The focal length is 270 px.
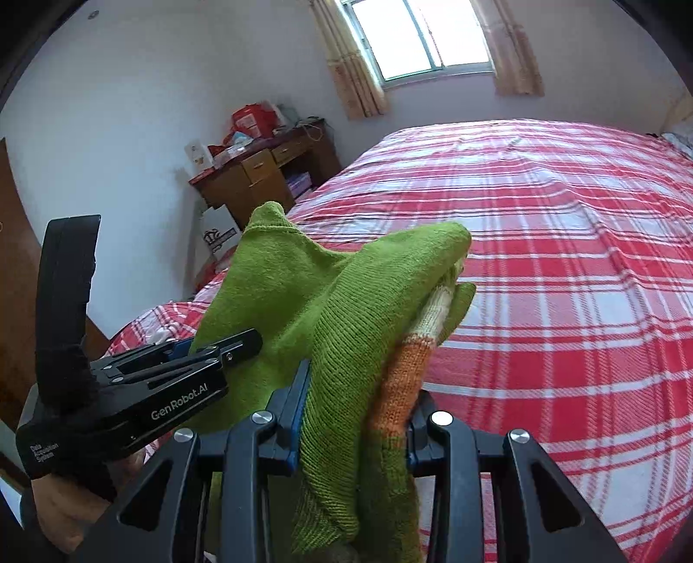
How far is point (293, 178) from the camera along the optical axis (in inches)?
75.16

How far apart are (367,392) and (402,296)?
0.040m

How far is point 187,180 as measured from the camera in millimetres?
1591

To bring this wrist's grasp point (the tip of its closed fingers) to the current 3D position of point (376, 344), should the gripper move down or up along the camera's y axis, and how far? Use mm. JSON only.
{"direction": "up", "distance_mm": 20}

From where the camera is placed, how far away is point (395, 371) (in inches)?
3.79

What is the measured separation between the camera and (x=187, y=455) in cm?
5.7

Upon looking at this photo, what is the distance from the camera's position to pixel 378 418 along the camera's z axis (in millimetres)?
87

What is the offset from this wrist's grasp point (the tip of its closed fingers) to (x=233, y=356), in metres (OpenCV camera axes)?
(-0.078, 0.002, 0.035)

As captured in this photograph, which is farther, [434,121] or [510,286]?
[434,121]

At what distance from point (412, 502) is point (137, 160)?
210.7 centimetres

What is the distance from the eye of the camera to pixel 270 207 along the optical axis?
0.251 m

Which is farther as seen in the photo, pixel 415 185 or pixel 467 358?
pixel 415 185

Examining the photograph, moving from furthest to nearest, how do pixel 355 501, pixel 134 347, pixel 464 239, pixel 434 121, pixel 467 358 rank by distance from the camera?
pixel 434 121, pixel 134 347, pixel 467 358, pixel 464 239, pixel 355 501

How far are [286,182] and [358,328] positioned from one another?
78.87 inches

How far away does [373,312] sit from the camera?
0.104 metres

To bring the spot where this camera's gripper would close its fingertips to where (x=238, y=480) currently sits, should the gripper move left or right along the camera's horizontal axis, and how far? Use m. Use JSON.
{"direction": "left", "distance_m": 0.029}

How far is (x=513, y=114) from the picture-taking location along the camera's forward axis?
1358 millimetres

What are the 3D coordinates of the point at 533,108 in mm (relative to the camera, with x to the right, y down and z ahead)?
(1365, -1403, 1228)

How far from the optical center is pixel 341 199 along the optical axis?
51.5cm

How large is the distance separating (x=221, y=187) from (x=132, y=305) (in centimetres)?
100.0

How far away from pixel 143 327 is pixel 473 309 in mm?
573

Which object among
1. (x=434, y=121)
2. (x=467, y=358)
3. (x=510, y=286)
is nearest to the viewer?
(x=467, y=358)

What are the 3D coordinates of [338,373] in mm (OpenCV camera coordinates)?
(-4, 27, 94)

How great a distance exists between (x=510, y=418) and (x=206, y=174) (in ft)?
6.416

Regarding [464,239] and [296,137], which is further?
[296,137]

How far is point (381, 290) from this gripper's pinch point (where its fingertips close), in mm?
46

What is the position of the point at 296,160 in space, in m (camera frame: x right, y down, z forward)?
(-0.430, -1.147, 2.004)
